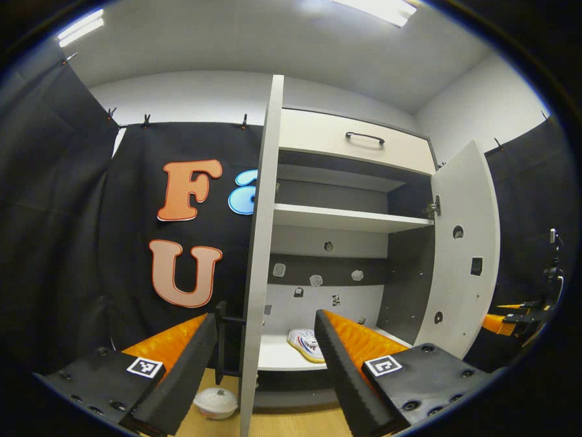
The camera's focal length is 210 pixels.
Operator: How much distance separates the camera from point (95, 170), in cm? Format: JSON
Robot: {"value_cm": 53.0}
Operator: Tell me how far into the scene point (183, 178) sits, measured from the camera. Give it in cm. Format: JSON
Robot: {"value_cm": 76.2}
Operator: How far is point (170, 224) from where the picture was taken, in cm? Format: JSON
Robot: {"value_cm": 71.3}
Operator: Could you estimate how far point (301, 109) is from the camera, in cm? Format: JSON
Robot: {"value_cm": 51.5}
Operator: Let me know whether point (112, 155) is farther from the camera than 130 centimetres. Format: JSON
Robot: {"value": false}
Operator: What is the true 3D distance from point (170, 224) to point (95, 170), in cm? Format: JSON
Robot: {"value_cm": 43.4}
